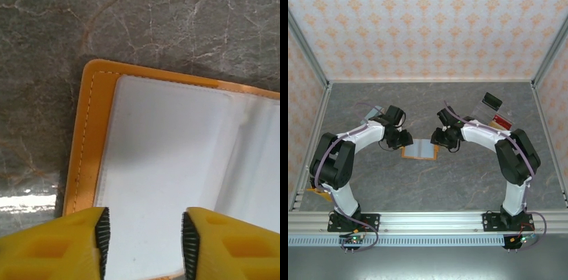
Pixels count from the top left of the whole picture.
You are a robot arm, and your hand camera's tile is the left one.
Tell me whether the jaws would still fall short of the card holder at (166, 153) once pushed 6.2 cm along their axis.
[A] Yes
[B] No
B
